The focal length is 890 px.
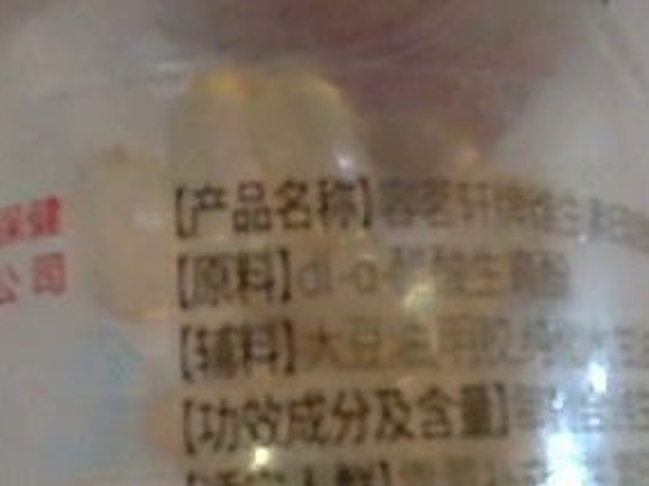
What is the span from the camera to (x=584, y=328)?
51mm

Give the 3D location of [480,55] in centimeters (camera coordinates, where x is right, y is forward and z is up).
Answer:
(1.0, 5.6, 1.1)

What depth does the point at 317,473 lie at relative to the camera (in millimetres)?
43

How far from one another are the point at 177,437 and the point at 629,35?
0.075 meters

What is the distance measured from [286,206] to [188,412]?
0.012 metres

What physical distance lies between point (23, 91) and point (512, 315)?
0.103 feet

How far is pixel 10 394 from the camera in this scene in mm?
48

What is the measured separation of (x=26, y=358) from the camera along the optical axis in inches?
1.88

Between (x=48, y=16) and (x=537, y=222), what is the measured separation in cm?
3.2

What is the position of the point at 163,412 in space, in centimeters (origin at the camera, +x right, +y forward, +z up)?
(-0.8, 4.4, -0.9)

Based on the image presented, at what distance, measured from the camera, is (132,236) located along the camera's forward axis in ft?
0.156

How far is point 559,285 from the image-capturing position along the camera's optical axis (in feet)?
0.169

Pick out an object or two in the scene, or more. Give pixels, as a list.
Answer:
- clear bottle (324, 385)

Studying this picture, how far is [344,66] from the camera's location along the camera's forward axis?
0.053 m

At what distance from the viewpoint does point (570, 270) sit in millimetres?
52
